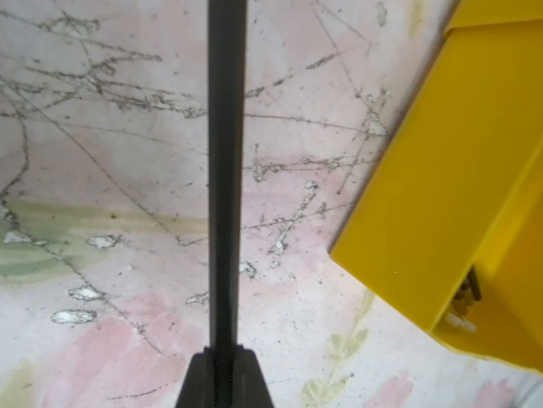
the spot at (75, 50) depth value: 0.09 m
further back: the spot at (514, 32) or the spot at (271, 33): the spot at (514, 32)
depth diff the spot at (289, 368) - the spot at (320, 23): 0.06 m
viewer distance to the spot at (74, 172): 0.11 m
the spot at (0, 244) depth estimate: 0.10 m
